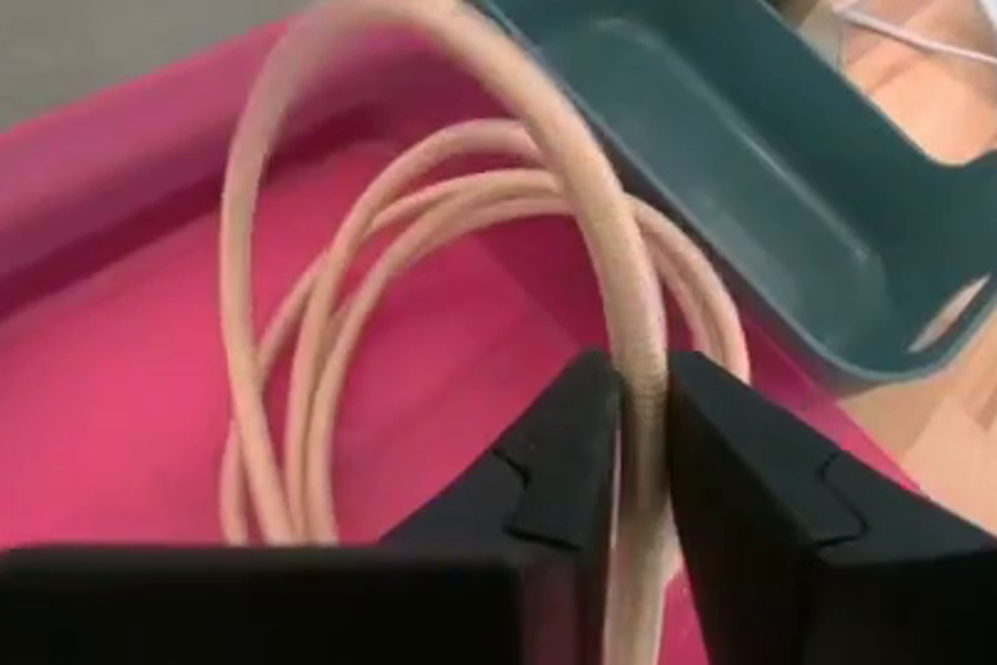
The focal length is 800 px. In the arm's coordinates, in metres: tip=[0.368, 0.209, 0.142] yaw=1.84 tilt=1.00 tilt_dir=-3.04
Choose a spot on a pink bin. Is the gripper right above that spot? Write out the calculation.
Pink bin: pixel (1, 399)
Spot straight below the gripper: (473, 617)
Gap right in the picture ~ -0.134 m
Gap up in the picture ~ 0.044 m
Picture right, in the arm's axes = (cos(yaw), sin(yaw)) = (cos(1.84), sin(1.84)) = (-0.266, 0.964)
Picture up, in the arm's axes = (-sin(yaw), cos(yaw)) = (-0.964, -0.266)
Move = gap right * picture right + gap up * picture up = -0.134 * (-0.266, 0.964) + 0.044 * (-0.964, -0.266) = (-0.007, -0.141) m
Target = tip + move = (0.368, 0.209) + (-0.007, -0.141) = (0.361, 0.068) m
Length of the move = sqrt((-0.007)**2 + (-0.141)**2) = 0.141 m
Lined up (within 0.02 m)? 0.141 >= 0.02, so no
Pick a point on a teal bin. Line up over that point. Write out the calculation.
Teal bin: pixel (857, 231)
Spot straight below the gripper: (473, 617)
Gap right in the picture ~ 0.147 m
Gap up in the picture ~ 0.151 m
Picture right, in the arm's axes = (cos(yaw), sin(yaw)) = (cos(1.84), sin(1.84)) = (-0.266, 0.964)
Picture up, in the arm's axes = (-sin(yaw), cos(yaw)) = (-0.964, -0.266)
Move = gap right * picture right + gap up * picture up = 0.147 * (-0.266, 0.964) + 0.151 * (-0.964, -0.266) = (-0.185, 0.102) m
Target = tip + move = (0.368, 0.209) + (-0.185, 0.102) = (0.183, 0.311) m
Length of the move = sqrt((-0.185)**2 + 0.102**2) = 0.211 m
Lined up already (within 0.02 m)? 0.211 >= 0.02, so no
